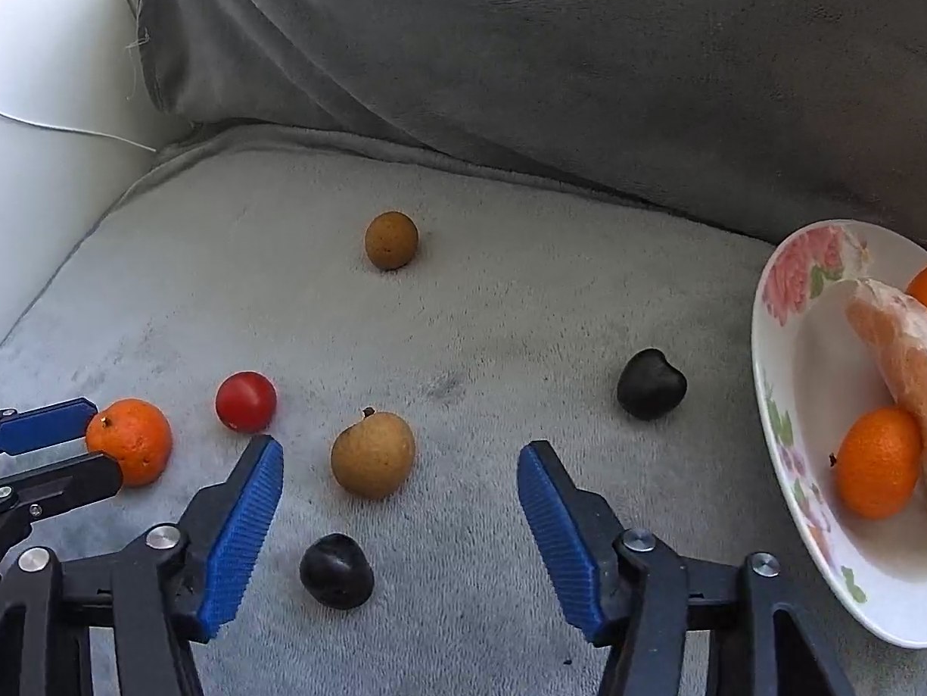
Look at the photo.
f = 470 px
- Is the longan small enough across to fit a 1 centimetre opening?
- No
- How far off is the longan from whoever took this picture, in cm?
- 14.1 centimetres
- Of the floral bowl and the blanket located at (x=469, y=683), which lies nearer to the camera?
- The blanket
